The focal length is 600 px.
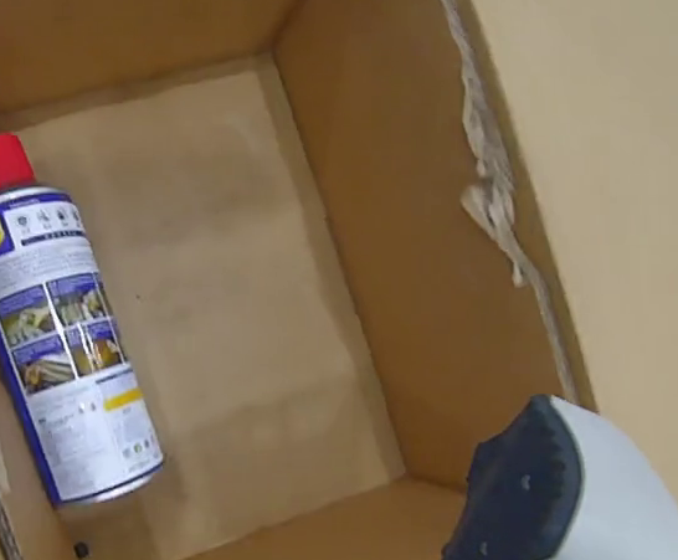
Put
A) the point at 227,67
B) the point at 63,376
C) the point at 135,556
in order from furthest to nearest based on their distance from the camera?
the point at 227,67
the point at 135,556
the point at 63,376

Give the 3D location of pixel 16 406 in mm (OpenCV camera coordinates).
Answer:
(-160, 60, 265)

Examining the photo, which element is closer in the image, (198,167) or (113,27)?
(113,27)

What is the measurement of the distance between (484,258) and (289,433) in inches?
6.30

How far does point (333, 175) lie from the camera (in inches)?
15.07

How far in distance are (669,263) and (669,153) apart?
4.5 cm

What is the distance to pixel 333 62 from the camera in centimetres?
34.6

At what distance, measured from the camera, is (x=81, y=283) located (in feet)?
0.91

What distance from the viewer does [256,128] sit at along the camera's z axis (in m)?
0.39

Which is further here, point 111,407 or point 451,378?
point 451,378

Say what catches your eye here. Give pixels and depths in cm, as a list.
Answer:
- spray can [56,329]: 26.5 cm

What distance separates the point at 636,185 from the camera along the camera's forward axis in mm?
275

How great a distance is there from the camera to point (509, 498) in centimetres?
9.4

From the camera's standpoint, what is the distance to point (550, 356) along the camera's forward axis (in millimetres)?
267

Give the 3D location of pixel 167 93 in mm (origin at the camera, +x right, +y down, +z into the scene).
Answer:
(-106, -115, 369)

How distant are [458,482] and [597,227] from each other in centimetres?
15.9

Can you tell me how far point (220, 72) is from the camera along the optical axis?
385 millimetres

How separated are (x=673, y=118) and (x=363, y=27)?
0.462 ft
